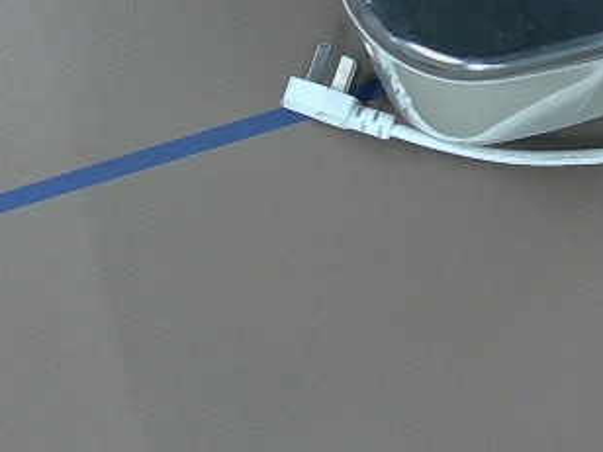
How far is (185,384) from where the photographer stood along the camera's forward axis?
1.494 feet

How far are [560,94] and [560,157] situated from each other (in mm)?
91

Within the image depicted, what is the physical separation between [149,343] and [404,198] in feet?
0.472

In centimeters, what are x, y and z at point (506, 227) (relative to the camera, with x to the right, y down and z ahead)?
(9.8, 0.1, 43.1)

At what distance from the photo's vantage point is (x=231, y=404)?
451 mm

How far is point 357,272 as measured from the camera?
443 millimetres

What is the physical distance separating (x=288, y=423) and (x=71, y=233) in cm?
14.4

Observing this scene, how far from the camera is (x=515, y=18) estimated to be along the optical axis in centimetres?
25.8

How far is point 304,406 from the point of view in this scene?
0.445 m

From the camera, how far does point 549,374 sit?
0.425 m

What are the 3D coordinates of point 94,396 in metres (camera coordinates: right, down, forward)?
(-0.100, 0.083, 0.463)

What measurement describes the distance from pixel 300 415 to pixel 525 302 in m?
0.121

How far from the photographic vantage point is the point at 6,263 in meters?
0.474

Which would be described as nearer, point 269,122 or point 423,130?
point 423,130

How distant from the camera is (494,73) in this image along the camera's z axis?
0.261m

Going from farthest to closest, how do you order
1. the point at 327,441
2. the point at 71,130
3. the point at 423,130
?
1. the point at 71,130
2. the point at 327,441
3. the point at 423,130

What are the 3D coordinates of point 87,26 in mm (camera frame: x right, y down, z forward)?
(-110, -103, 473)

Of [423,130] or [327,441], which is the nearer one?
[423,130]

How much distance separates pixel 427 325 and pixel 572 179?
0.099 metres

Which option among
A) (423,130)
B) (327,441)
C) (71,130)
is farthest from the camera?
(71,130)

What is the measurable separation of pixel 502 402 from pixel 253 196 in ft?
0.509

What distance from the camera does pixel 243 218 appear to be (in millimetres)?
454
